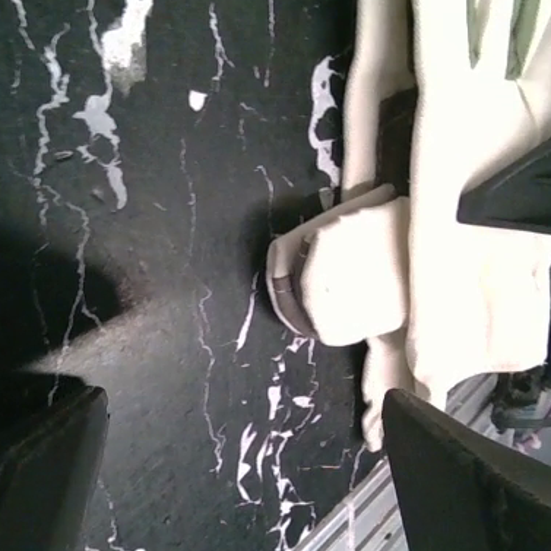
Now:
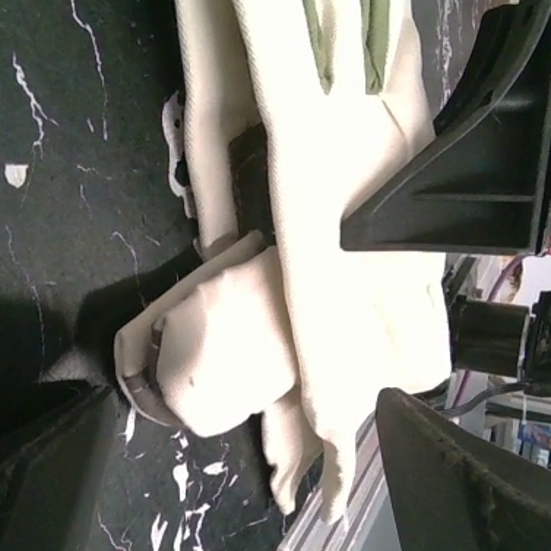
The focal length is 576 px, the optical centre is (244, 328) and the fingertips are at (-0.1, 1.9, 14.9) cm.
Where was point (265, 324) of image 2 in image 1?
[388, 262]
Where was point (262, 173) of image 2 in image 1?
[404, 131]
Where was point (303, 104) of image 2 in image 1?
[452, 72]
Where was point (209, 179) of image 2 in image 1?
[360, 130]
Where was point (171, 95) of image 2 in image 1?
[323, 59]
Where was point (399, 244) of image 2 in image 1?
[512, 223]
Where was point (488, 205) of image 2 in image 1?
out of view
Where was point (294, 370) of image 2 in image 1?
[405, 310]
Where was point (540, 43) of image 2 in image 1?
out of view
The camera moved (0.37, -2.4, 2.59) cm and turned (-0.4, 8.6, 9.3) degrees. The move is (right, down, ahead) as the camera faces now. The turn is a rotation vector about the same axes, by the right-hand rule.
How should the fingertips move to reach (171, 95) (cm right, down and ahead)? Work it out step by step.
Match in image 1: (323, 59)
Lens distortion: small
Without the rotation = (323, 59) rotated by (0.4, -8.6, -9.3) degrees = (192, 53)
Parallax in y = 53 - 95 = -42 px
Pixels from centre = 53 - 328 = -275 px
Depth = (focal length * move down - pixels from centre * move ahead) / parallax = (576 * (-2.4) - (-275) * 2.59) / (-42) = (-1382.4 - (-712.25)) / (-42) = -670.15 / (-42) = 16.0 cm
Right of the camera = (x - centre x) * depth / focal length = (171 - 244) * 16.0 / 576 = -2.0 cm
Down from the camera = (y - centre y) * depth / focal length = (95 - 328) * 16.0 / 576 = -6.5 cm
Offset = (right, down, depth) - fingertips = (-2.0, -6.5, 16.0) - (-0.1, 1.9, 14.9) = (-1.9, -8.4, 1.1) cm
If I closed now, would that point be between the fingertips? no
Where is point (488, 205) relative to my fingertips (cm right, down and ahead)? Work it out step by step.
Match in image 1: out of view, so can't triangulate
Depth by eye ~ 24.5 cm
Right of the camera = (x - centre x) * depth / focal length = (488 - 244) * 24.5 / 576 = 10.4 cm
Down from the camera = (y - centre y) * depth / focal length = (205 - 328) * 24.5 / 576 = -5.2 cm
Offset = (right, down, depth) - fingertips = (10.4, -5.2, 24.5) - (-0.1, 1.9, 14.9) = (10.5, -7.1, 9.6) cm
If I closed now, would that point be between the fingertips? no
